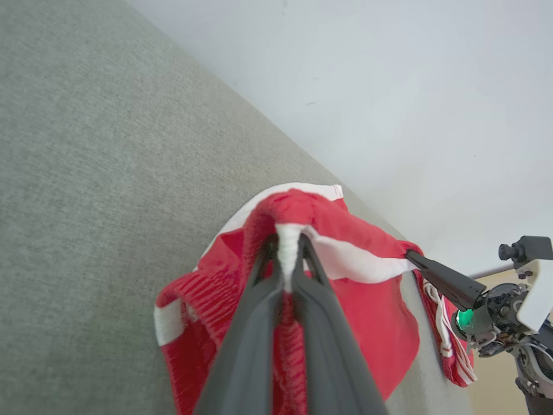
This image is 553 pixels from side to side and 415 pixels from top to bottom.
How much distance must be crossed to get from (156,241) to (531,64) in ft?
2.27

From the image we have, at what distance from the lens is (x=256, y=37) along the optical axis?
17.07 inches

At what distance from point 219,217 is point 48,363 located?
11.8 cm

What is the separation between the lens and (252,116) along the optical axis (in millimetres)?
328

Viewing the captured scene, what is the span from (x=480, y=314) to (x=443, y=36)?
434 mm

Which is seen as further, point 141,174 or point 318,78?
point 318,78

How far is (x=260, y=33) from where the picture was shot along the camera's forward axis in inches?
16.89

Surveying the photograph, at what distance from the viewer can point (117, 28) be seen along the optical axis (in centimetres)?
21.3

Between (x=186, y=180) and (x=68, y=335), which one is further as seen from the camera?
(x=186, y=180)

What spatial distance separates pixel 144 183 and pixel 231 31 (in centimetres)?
36.0

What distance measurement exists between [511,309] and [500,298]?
16 millimetres

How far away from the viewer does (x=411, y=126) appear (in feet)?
1.93

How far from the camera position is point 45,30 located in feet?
0.52

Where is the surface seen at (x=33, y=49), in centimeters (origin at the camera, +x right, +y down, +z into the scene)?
(-12.8, -8.3, 14.7)

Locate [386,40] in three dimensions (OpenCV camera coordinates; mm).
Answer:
(177, -268, 453)

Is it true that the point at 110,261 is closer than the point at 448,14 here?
Yes

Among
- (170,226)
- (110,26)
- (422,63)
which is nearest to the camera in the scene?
(170,226)

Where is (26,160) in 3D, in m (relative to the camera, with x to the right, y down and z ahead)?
(-0.108, -0.020, 0.120)

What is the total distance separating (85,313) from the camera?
11.1 centimetres

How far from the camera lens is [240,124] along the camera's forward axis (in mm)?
286

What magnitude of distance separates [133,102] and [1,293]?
5.20 inches

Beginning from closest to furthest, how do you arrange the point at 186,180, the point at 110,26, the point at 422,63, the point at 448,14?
the point at 186,180, the point at 110,26, the point at 448,14, the point at 422,63

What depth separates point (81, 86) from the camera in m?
0.16
